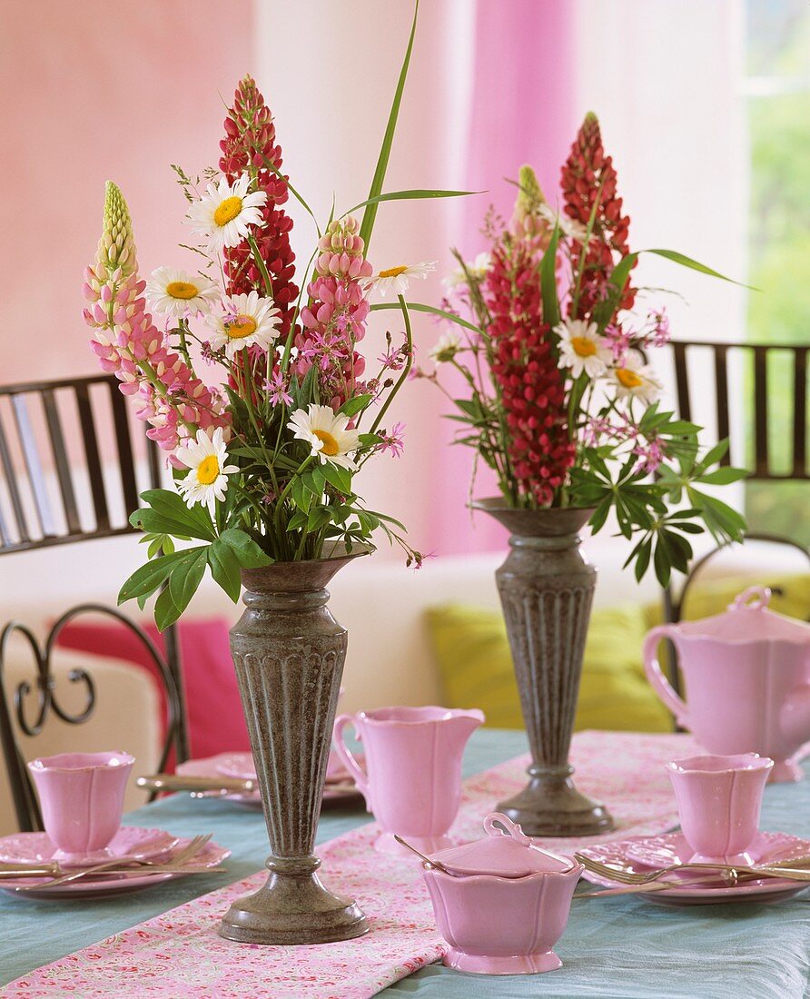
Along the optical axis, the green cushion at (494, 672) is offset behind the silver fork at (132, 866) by 1.71 metres.
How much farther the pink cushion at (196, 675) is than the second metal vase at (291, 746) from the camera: 1.67 metres.
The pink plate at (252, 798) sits 2.04 metres from the camera.
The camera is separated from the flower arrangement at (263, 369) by 1.63 metres.
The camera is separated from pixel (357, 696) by 3.43 metres.
